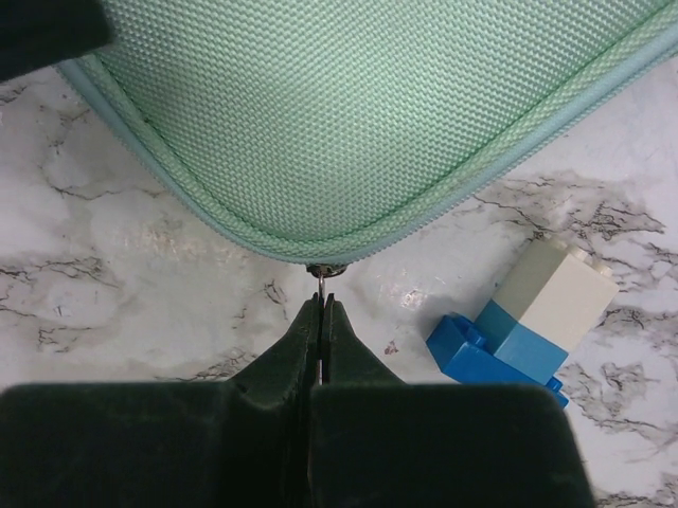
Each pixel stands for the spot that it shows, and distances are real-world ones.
Straight-line distance, the point at x=303, y=130 to the point at x=460, y=183?
Roughly 4.2 centimetres.
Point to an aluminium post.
Not in the image.
